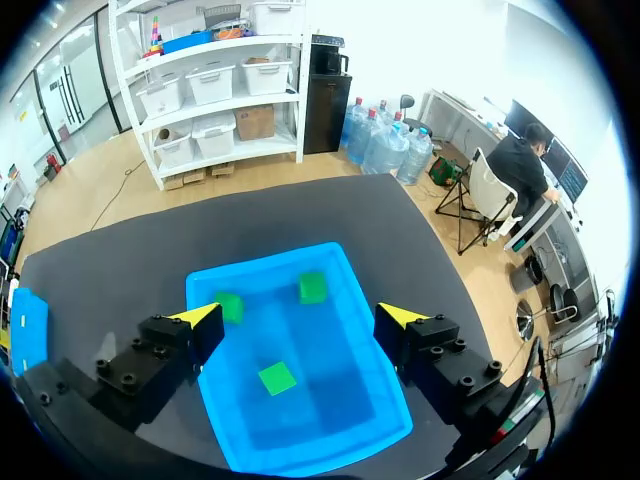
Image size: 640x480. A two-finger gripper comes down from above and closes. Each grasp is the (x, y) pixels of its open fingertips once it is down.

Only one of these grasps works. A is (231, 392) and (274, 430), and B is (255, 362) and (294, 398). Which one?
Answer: B

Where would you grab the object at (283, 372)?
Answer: [[257, 387], [298, 367]]

